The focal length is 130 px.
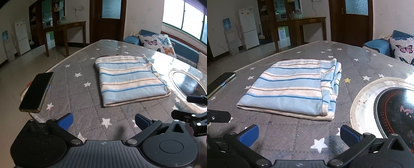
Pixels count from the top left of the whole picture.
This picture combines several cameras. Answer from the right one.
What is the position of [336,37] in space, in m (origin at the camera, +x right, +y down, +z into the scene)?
(0.526, -0.942, 2.412)

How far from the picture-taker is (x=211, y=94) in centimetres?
29.9

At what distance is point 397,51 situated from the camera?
116.6cm

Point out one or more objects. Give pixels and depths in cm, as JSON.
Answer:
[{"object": "round black cooktop", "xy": [404, 113], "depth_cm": 21.2}]

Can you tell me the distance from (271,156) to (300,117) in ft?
0.292

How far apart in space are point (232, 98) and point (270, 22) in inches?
164.93

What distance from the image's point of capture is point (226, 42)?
346.2cm

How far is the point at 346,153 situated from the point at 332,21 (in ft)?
8.370

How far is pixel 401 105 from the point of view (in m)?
0.234

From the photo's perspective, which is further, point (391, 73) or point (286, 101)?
point (391, 73)

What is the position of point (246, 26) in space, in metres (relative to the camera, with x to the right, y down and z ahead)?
(-1.966, -1.896, 3.328)

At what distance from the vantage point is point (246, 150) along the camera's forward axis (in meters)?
0.059

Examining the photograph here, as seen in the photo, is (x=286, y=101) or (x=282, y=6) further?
(x=282, y=6)

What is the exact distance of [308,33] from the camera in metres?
2.789

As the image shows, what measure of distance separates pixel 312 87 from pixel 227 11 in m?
4.665

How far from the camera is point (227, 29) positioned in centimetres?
325.4

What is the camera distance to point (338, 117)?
0.720 feet

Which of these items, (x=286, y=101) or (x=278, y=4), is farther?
(x=278, y=4)
